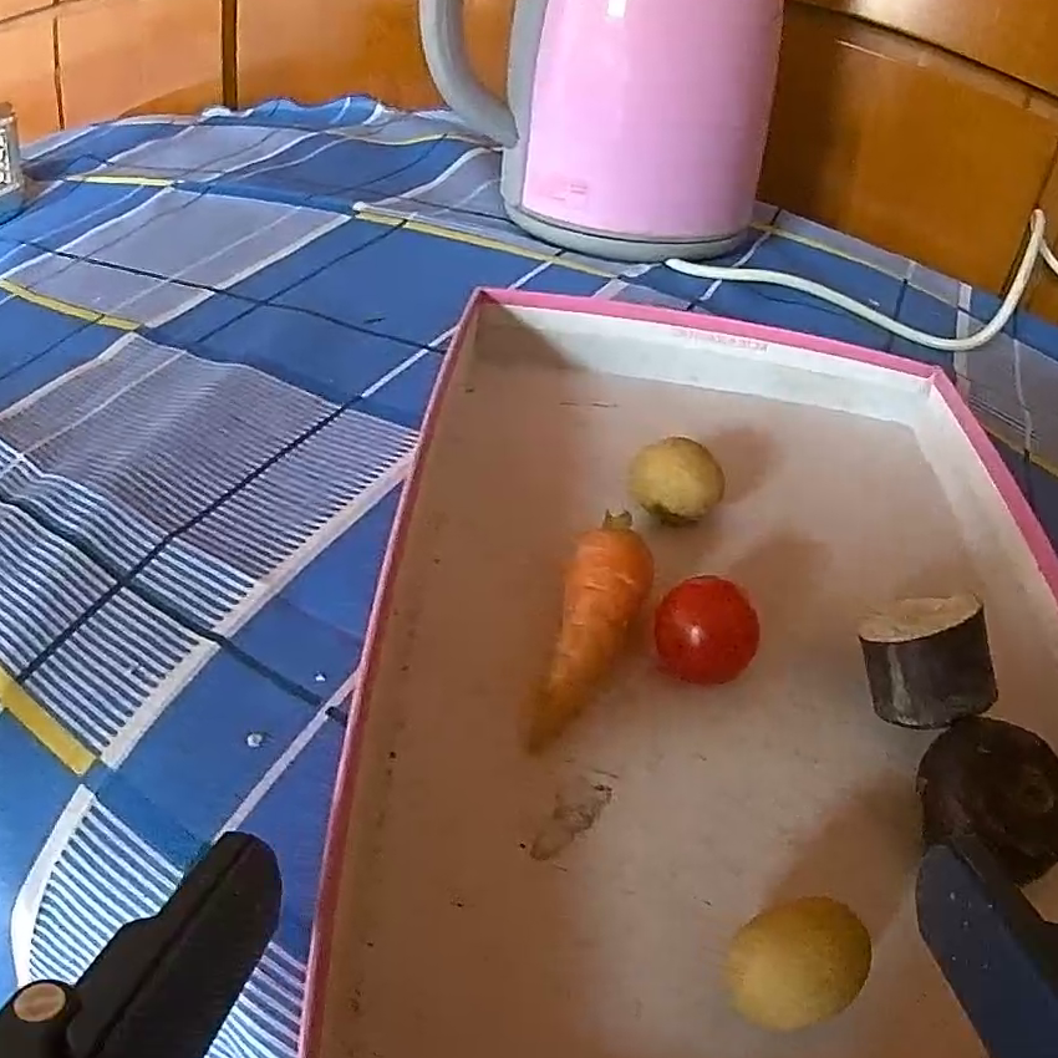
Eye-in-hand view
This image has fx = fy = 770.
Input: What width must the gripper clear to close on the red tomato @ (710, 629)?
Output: Approximately 2.5 centimetres
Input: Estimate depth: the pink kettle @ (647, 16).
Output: Approximately 27.9 centimetres
